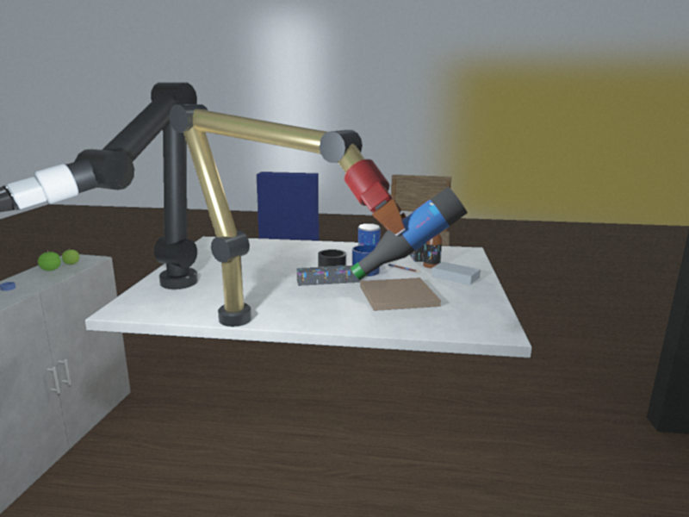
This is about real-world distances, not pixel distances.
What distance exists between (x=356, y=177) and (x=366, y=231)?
723mm

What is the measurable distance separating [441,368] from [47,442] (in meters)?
1.83

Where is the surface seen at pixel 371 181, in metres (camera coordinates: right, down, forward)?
(0.051, -0.144, 0.949)

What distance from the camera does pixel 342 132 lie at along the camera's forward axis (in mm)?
1004

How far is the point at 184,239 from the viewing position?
1.45m

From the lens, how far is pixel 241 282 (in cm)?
121.8

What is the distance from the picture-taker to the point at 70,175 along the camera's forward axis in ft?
3.37

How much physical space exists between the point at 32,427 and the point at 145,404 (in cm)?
55.7

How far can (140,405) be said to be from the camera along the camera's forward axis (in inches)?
93.60

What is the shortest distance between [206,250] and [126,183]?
72.8 centimetres

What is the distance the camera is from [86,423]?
2172 mm

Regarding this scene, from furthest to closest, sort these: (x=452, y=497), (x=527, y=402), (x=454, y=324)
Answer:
(x=527, y=402)
(x=452, y=497)
(x=454, y=324)

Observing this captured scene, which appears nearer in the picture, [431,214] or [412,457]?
[431,214]

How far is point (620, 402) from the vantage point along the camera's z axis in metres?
2.43

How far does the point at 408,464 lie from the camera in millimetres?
2012

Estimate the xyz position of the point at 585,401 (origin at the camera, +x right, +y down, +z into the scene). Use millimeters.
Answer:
(1154, 687, 2434)

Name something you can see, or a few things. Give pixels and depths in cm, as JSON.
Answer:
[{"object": "box", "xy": [456, 273], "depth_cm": 152.0}]
